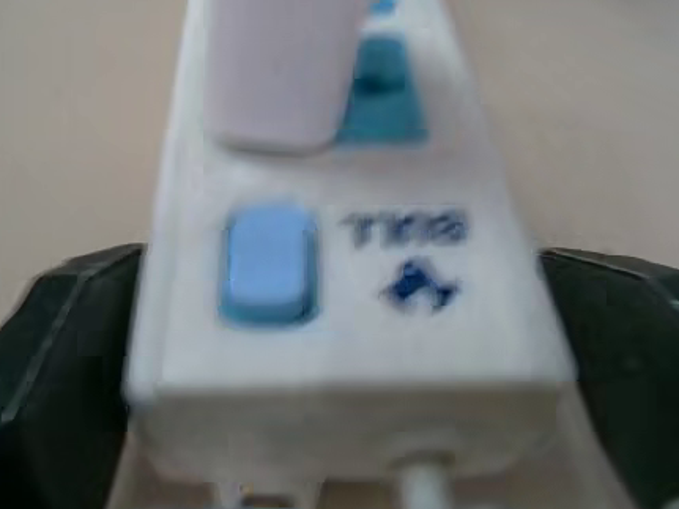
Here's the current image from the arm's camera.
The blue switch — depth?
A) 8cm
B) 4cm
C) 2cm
A)
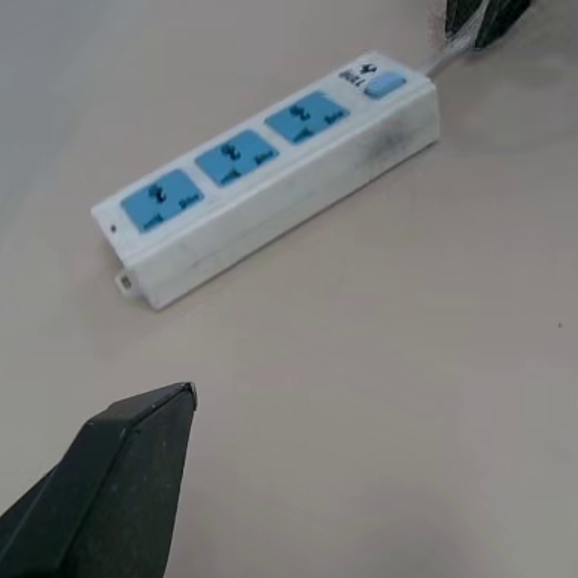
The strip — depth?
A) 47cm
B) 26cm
B)
